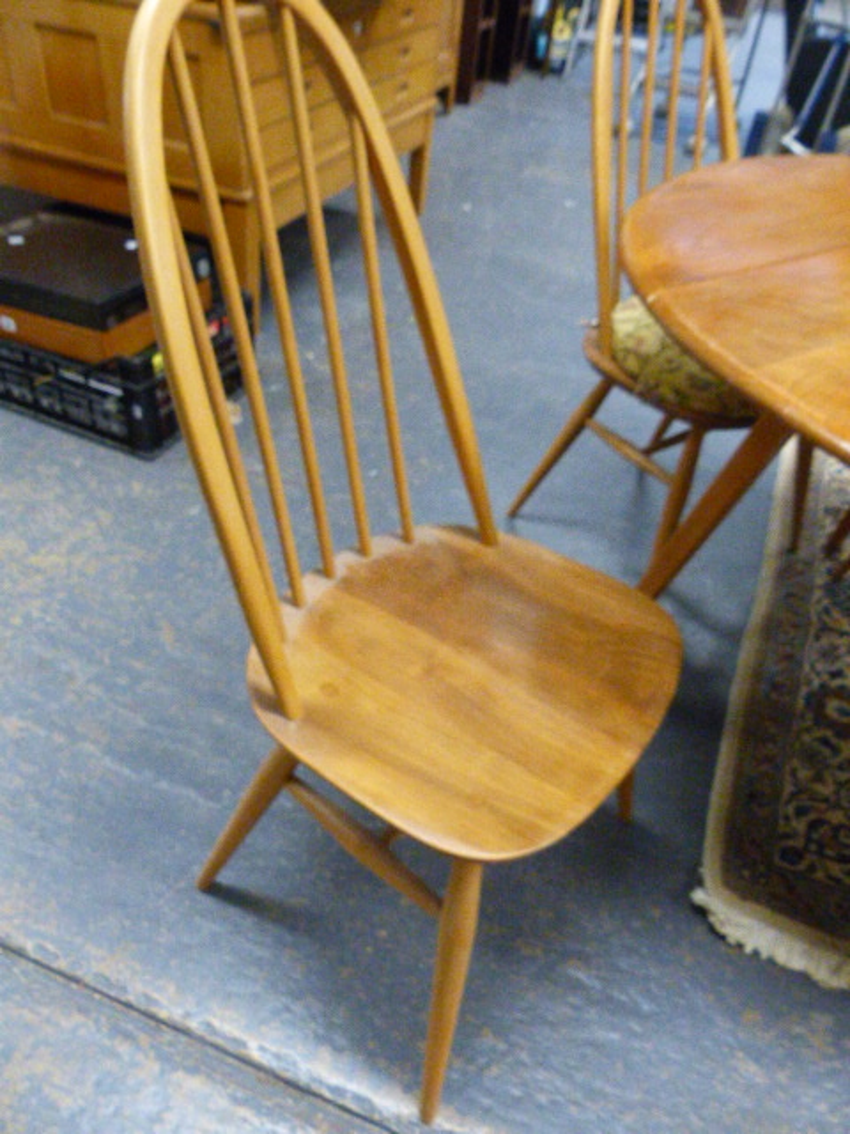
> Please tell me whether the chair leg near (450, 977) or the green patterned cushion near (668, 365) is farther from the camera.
green patterned cushion
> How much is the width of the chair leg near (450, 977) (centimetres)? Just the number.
3
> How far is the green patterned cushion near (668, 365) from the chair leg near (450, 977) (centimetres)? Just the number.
103
